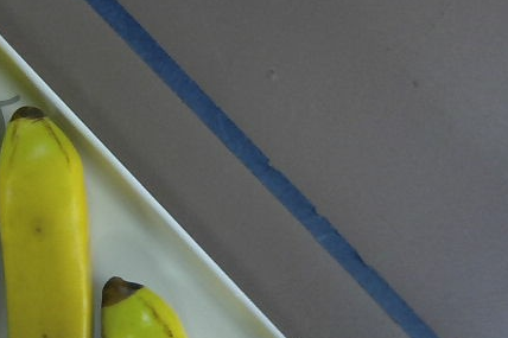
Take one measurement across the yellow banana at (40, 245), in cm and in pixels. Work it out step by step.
Physical size ≈ 3.1 cm
Opposite edges: (3, 248), (88, 243)
Size in pixels = √((88 - 3)² + (248 - 243)²) = 85 px
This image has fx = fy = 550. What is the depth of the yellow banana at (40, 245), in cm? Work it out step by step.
Depth = focal length × physical size / size in pixels = 550 × 3.1 / 85 = 20.1 cm
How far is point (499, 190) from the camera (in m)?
0.270
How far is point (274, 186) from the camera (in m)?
0.249
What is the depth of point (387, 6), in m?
0.261
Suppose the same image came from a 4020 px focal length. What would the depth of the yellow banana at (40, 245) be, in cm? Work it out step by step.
Depth = focal length × physical size / size in pixels = 4020 × 3.1 / 85 = 146.6 cm
